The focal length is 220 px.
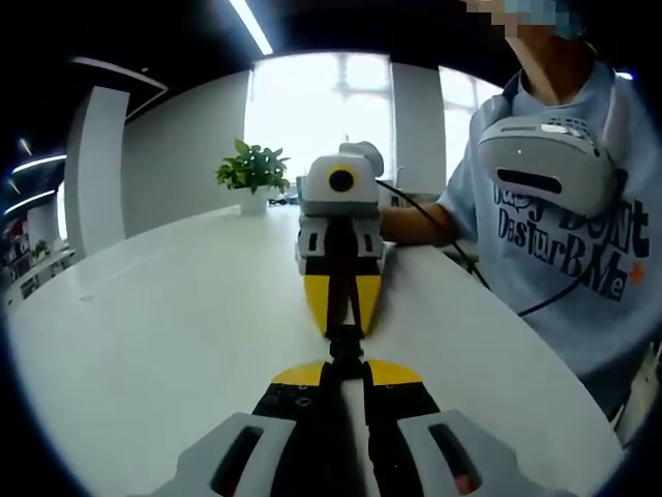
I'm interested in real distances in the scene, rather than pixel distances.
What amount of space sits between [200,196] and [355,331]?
271.4 centimetres

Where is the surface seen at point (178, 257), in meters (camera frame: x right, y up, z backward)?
(-0.326, 0.006, -0.353)

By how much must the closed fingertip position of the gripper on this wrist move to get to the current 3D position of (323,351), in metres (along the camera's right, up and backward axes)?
(-0.009, -0.013, -0.019)

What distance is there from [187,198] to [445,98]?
3.342 m

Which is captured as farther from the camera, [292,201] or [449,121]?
[449,121]

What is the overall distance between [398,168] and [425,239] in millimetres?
2064

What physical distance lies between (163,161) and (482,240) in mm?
3221

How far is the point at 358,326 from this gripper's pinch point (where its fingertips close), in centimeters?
3.9

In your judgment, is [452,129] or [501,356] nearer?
[501,356]

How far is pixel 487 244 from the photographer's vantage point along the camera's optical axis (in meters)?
0.257

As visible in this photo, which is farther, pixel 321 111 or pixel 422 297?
pixel 321 111

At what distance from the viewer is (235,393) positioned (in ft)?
0.334

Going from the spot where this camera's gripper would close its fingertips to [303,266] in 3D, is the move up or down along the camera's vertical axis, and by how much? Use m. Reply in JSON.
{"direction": "up", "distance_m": 0.045}

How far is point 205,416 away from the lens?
81 millimetres

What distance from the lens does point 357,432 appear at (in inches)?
3.18

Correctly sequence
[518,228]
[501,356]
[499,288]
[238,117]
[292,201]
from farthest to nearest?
[238,117]
[292,201]
[499,288]
[518,228]
[501,356]

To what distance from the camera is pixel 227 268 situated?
0.968 feet

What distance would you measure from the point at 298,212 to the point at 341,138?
169.1cm

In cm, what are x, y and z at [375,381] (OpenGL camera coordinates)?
(1.6, -5.3, -8.5)

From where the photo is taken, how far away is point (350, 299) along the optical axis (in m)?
0.206

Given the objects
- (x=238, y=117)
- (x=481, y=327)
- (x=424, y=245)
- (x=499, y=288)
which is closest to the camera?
(x=481, y=327)

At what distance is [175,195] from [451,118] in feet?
11.472

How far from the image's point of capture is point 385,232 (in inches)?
14.20

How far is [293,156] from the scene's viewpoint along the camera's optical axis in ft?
7.090

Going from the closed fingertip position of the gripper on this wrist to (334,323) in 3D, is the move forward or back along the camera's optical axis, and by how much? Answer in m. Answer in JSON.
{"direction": "forward", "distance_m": 0.051}

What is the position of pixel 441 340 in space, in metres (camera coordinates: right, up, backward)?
(0.077, -0.061, -0.147)

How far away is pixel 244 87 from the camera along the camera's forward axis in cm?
179.7
